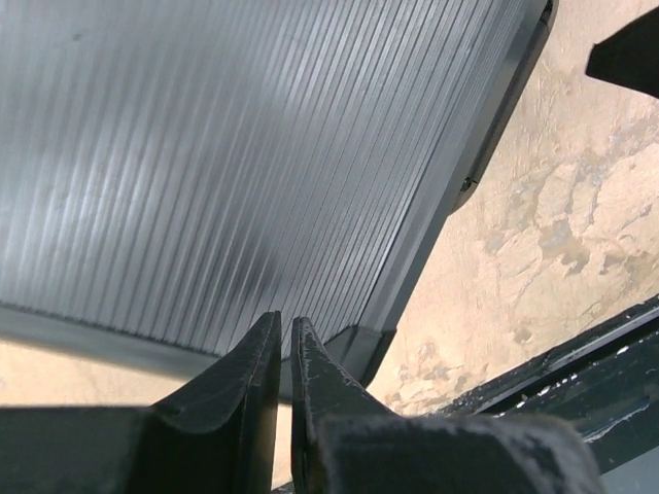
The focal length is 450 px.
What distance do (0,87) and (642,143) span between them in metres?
0.352

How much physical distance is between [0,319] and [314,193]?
0.399 ft

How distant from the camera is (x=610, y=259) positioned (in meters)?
0.326

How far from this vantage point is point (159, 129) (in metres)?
0.145

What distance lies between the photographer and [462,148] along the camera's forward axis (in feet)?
0.548

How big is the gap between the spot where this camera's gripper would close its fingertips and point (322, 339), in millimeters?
37

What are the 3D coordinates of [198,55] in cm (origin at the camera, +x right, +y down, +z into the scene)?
(-4.2, -6.2, 14.1)

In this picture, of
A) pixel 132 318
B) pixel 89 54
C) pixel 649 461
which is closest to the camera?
pixel 89 54

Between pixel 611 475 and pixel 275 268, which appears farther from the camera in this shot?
pixel 275 268

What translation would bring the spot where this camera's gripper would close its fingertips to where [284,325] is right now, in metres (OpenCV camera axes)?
(-0.004, 0.006, 0.028)

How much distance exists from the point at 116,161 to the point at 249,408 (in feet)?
0.340

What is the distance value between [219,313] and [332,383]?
0.304ft

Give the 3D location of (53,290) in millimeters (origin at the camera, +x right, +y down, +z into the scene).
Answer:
(-99, 16, 153)

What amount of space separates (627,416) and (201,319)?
0.374 meters

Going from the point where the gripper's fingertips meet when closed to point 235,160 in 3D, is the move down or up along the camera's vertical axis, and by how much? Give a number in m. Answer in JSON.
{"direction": "up", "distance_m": 0.055}

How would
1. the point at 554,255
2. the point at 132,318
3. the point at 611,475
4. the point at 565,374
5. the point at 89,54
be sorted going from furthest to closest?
the point at 565,374 > the point at 554,255 > the point at 132,318 > the point at 89,54 > the point at 611,475

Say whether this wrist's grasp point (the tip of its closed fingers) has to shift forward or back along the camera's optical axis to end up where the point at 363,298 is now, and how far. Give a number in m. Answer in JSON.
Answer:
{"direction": "forward", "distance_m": 0.031}

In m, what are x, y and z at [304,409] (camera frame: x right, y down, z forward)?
(-0.004, 0.028, 0.077)

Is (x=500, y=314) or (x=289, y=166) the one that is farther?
(x=500, y=314)

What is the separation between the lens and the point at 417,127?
0.162 meters

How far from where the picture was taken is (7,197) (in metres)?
0.141

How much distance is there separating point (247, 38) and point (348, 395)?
0.117 metres

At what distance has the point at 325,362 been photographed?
3.89 inches

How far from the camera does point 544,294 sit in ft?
1.062

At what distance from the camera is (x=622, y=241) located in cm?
32.3

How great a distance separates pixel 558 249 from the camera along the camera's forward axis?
31.4 centimetres

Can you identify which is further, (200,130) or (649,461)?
(649,461)
